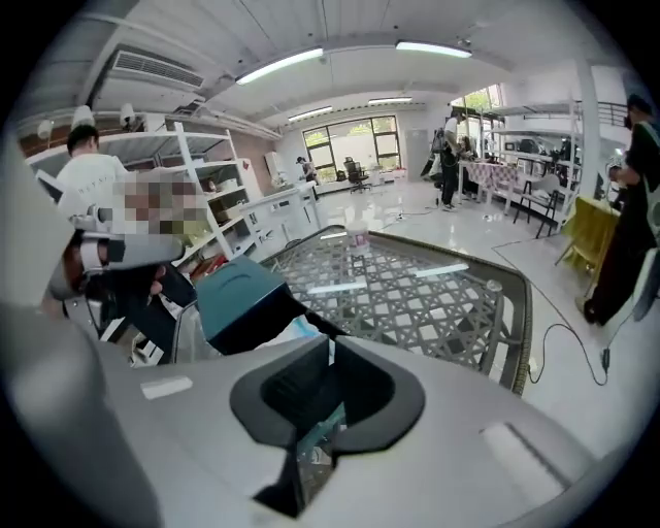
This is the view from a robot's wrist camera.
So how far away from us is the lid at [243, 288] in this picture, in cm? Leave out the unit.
26
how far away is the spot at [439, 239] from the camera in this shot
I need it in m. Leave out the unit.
1.51
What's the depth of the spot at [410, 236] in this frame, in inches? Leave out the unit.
67
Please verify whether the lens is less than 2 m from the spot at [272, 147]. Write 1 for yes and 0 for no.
0
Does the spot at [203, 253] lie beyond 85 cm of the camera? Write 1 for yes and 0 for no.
1
